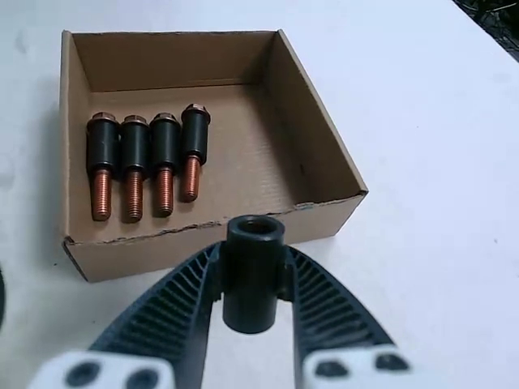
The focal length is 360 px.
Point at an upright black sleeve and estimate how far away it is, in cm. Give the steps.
Location: (253, 280)
Opposite edges: (255, 215), (255, 333)
Span in the image = 333 - 215 = 118 px
Physical span ≈ 4.2 cm
Distance = focal length × physical span / span in the image = 360 × 4.2 / 118 = 12.8 cm
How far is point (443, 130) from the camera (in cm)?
31.6
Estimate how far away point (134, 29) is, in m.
0.323
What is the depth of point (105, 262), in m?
0.178
